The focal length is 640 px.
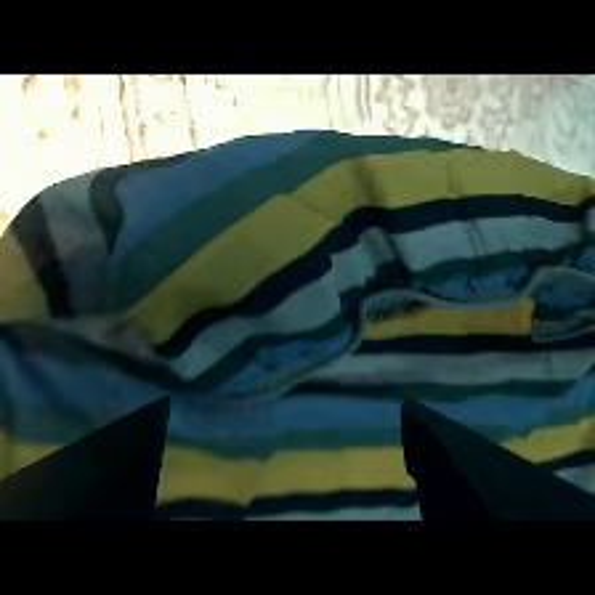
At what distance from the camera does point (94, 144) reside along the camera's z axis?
0.27 metres

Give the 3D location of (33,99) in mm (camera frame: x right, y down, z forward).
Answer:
(-95, -81, 247)

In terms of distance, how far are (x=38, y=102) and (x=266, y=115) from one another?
105 millimetres

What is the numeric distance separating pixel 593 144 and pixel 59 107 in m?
0.37

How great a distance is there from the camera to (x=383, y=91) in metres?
0.34

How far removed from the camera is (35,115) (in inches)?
9.82

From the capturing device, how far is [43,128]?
9.94 inches

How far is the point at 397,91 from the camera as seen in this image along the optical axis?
1.140 ft

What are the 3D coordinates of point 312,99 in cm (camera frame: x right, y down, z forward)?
(1.7, -10.4, 31.8)

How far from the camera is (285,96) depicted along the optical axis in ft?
1.01

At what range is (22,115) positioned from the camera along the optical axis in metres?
0.25

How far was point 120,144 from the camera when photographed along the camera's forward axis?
269 mm

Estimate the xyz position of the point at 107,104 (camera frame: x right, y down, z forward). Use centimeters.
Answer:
(-7.0, -8.4, 26.4)

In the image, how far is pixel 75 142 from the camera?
260 mm
